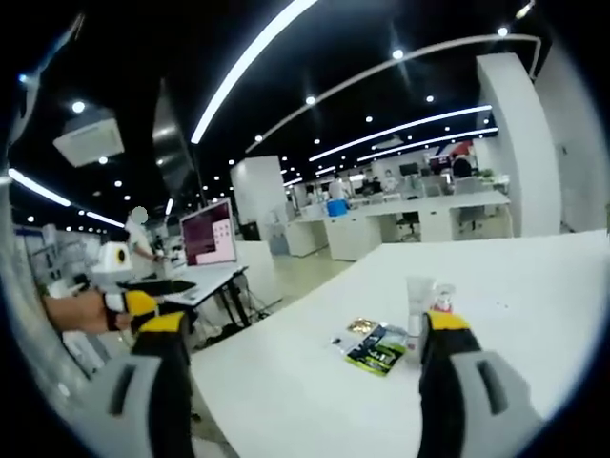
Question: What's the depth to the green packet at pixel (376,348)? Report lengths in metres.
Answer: 0.374 m

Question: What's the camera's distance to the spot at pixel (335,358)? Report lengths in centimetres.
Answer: 38.5 cm

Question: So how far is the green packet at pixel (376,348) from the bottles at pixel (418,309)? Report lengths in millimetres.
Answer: 152 mm

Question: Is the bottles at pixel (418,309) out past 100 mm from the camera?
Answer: Yes

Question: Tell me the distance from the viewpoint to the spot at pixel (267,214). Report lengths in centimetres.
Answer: 467.3 cm

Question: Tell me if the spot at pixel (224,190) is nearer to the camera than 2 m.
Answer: No

